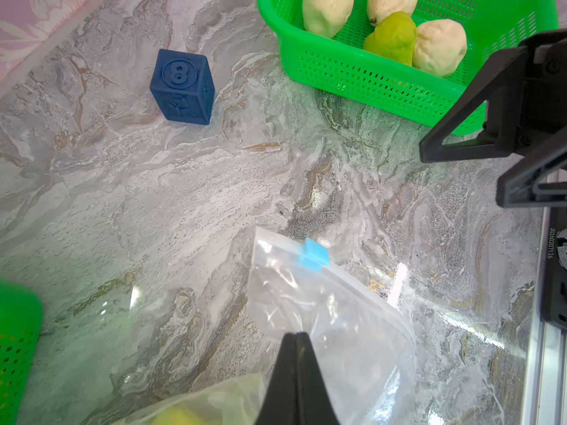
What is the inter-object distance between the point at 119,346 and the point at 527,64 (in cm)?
39.5

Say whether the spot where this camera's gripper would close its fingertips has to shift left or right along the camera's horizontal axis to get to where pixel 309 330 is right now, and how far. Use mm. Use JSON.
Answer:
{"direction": "right", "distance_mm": 23}

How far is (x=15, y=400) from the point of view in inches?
8.69

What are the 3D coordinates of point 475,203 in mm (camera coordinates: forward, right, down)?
(324, 273, -12)

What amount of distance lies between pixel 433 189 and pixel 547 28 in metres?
0.247

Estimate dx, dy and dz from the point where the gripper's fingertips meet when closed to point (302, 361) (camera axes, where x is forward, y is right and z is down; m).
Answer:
(-0.019, 0.001, -0.004)

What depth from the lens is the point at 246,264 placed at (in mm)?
278

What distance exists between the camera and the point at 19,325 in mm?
215

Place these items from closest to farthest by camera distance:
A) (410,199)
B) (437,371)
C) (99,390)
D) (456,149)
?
(456,149), (99,390), (437,371), (410,199)

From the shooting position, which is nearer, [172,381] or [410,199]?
[172,381]

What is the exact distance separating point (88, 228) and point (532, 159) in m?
0.370

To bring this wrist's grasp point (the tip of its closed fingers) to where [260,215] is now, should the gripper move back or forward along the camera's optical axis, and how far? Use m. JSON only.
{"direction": "forward", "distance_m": 0.199}

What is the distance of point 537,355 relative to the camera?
278mm

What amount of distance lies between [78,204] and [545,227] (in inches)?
24.01

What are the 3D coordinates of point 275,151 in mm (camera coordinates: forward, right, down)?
(318, -9, -77)

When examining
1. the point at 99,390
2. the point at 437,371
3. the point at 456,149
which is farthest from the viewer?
the point at 437,371

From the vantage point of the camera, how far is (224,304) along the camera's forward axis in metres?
0.266

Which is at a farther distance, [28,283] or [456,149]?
[28,283]

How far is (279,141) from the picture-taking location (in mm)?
322

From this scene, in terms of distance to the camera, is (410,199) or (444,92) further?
(410,199)

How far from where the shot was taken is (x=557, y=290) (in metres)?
0.290

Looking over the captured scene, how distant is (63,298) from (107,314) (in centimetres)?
4.6

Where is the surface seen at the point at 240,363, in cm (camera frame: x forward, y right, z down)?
(25.3, -4.4, 14.7)

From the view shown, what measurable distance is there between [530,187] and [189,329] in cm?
29.0

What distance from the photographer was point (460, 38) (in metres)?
0.304

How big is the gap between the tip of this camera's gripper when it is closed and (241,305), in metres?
0.185

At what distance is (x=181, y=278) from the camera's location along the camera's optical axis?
26.9 cm
